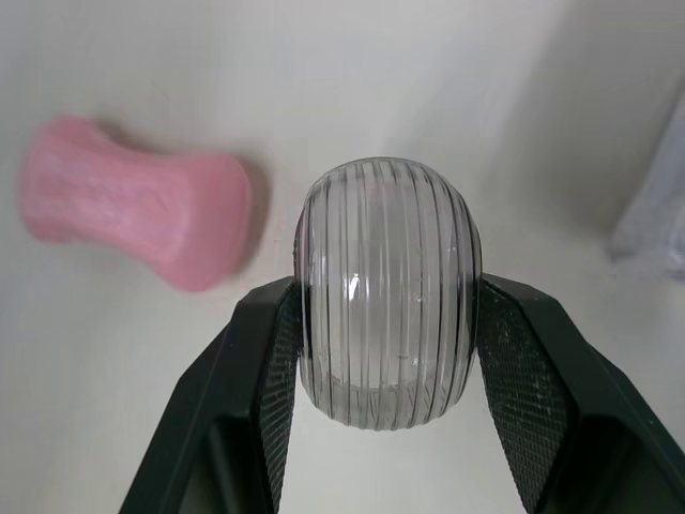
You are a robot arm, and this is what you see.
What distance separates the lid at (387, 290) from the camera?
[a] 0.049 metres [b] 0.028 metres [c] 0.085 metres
[c]
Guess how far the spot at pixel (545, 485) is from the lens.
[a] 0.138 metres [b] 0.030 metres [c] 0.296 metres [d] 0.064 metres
[d]
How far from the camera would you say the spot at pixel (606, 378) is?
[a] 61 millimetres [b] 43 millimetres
[a]
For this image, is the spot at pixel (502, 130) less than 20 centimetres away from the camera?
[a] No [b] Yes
[b]
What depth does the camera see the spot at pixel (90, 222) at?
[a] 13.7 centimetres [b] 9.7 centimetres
[a]
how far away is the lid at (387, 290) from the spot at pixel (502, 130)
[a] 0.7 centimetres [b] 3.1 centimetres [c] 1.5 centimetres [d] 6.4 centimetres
[d]
